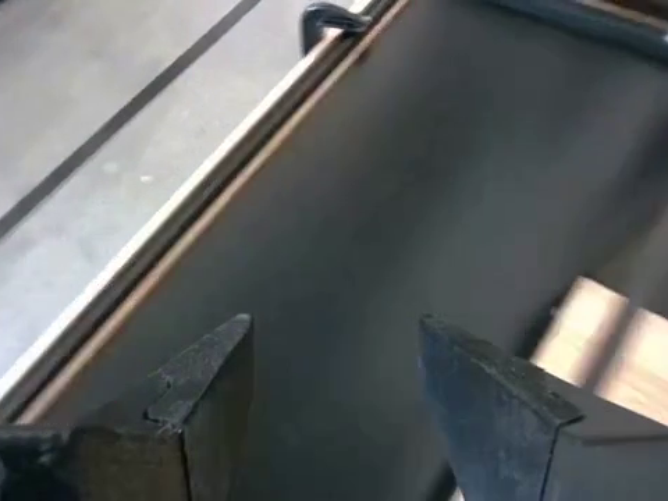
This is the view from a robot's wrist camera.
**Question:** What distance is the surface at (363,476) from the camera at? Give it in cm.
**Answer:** 34.3

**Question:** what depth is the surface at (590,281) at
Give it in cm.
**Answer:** 35.1

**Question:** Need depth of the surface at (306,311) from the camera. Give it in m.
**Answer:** 0.402

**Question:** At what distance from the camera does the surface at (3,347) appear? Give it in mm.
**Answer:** 1313

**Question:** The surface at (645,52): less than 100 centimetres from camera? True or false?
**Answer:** True

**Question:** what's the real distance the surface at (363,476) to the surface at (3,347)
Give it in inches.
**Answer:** 56.6

